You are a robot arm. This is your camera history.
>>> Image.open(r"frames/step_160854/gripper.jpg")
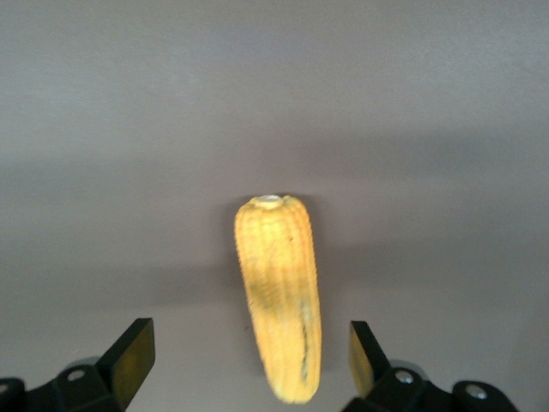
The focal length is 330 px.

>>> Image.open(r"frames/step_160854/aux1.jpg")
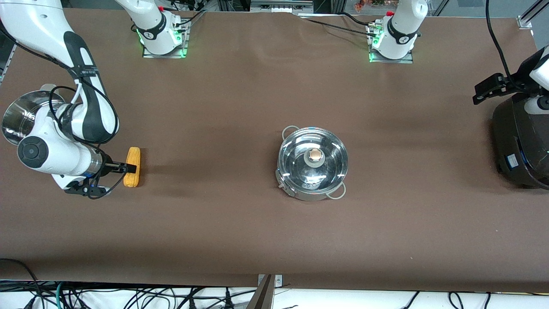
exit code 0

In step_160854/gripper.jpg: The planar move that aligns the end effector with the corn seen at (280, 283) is 0.013 m to the right and 0.008 m up.
